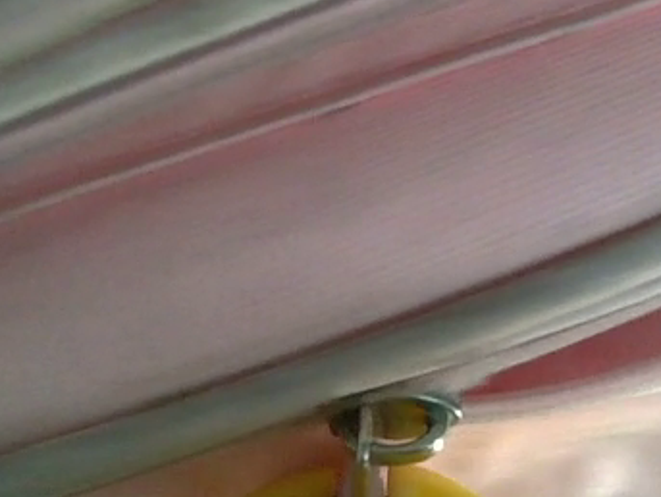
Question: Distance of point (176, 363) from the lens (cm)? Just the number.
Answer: 8.1

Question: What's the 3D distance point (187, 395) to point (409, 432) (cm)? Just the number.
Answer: 2.5

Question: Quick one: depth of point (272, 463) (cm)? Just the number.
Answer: 9.2

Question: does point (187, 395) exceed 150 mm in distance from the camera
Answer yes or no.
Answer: no

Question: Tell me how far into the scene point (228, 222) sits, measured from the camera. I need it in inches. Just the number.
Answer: 3.1

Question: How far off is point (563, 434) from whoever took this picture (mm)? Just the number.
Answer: 102

